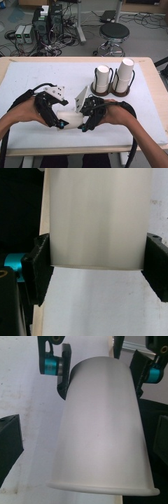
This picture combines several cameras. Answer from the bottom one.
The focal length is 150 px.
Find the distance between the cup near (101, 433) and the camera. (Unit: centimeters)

Roughly 7.5cm from the viewpoint.

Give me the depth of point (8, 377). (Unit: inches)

That's 10.5in.

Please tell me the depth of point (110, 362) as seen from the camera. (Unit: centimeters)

Around 9.9cm.

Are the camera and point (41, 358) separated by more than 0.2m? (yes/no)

No.

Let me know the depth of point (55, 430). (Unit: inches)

It's 9.7in away.

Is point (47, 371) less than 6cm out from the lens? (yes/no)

No.

